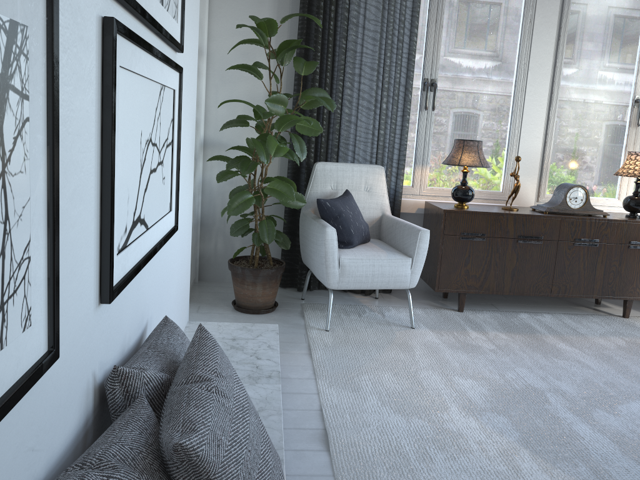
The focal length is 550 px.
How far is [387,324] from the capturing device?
295 cm

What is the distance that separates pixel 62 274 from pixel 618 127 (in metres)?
3.75

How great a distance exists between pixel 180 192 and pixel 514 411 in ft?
4.83

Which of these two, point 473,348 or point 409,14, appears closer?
point 473,348

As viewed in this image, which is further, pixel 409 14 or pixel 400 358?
pixel 409 14

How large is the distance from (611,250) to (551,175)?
66cm

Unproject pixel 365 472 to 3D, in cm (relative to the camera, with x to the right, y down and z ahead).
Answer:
(13, 75, 163)

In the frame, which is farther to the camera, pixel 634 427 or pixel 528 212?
pixel 528 212

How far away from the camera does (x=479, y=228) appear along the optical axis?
3151 millimetres

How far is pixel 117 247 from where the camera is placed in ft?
3.56

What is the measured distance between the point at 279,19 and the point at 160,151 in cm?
215

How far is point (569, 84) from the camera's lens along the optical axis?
360 cm

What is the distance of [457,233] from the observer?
3.14m

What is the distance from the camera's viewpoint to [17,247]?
650 mm

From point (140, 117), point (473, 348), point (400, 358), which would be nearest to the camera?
point (140, 117)

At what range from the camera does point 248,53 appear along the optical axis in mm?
3365

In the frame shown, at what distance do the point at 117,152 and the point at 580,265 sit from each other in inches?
116

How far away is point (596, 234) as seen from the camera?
322 centimetres

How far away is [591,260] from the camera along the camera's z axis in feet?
10.7

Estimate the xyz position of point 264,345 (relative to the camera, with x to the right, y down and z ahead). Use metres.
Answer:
(-0.22, 0.50, 2.16)

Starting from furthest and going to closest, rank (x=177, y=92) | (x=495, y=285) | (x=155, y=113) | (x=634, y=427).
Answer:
(x=495, y=285)
(x=634, y=427)
(x=177, y=92)
(x=155, y=113)

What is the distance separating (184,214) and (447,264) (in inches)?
65.5

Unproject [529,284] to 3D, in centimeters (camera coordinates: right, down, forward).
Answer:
(123, 39, 324)
